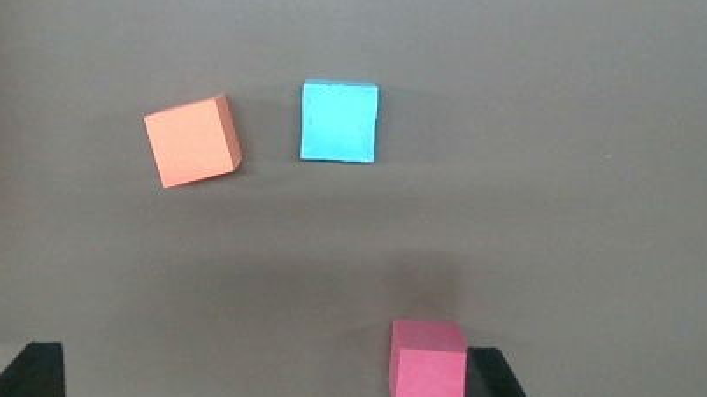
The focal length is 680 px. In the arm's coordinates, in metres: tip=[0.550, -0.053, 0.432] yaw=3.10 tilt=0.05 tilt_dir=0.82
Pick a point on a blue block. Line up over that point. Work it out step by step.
Blue block: pixel (337, 109)
Going straight down, the gripper lands at: (312, 124)
Error right in the picture ≈ 0.020 m
Error up in the picture ≈ 0.011 m
Picture right, in the arm's axes = (cos(yaw), sin(yaw)) = (cos(3.10), sin(3.10)) = (-0.999, 0.042)
Picture up, in the arm's axes = (-sin(yaw), cos(yaw)) = (-0.042, -0.999)
Move = error right × picture right + error up × picture up = 0.020 × (-0.999, 0.042) + 0.011 × (-0.042, -0.999) = (-0.020, -0.010) m
Target = tip + move = (0.550, -0.053) + (-0.020, -0.010) = (0.530, -0.063) m
Length of the move = √((-0.020)² + (-0.010)²) = 0.022 m
Lined up already (within 0.02 m)? 0.022 ≥ 0.02, so no
